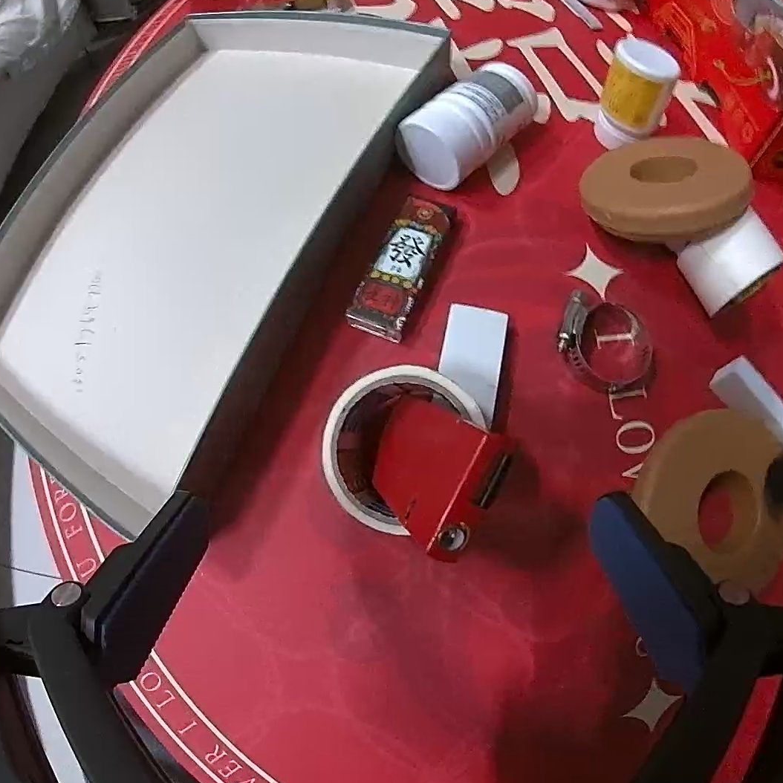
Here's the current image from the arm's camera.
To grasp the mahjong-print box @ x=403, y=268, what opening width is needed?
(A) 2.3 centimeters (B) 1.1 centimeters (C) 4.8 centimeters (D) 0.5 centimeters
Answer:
(A)
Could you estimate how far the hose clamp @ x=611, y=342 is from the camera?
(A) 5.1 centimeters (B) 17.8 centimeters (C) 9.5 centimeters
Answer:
(B)
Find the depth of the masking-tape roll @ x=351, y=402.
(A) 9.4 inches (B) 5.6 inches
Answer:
(B)
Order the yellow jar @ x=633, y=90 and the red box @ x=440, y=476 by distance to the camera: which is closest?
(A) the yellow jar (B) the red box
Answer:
(B)
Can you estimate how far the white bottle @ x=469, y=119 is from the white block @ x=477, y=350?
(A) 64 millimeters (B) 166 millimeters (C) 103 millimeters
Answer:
(C)
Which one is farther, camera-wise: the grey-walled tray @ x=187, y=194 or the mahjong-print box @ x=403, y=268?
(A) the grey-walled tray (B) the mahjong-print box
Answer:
(A)
